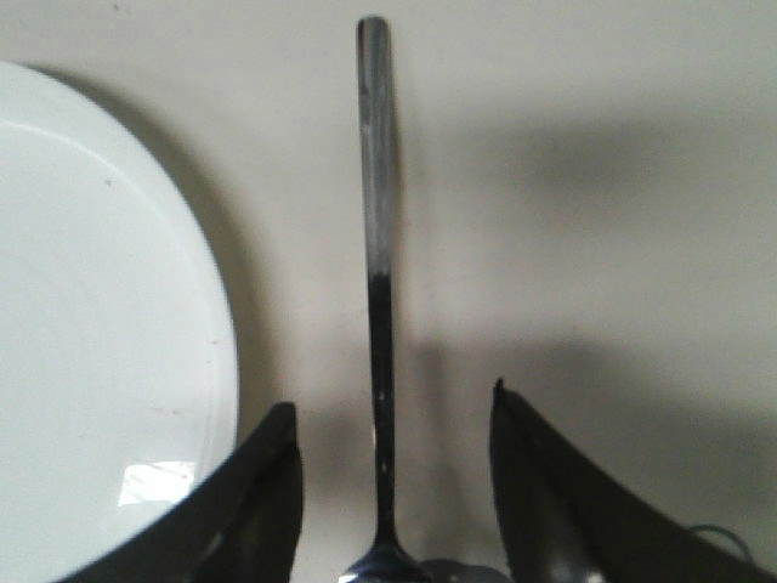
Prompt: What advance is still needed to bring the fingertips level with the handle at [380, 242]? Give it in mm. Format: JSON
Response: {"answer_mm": 63}

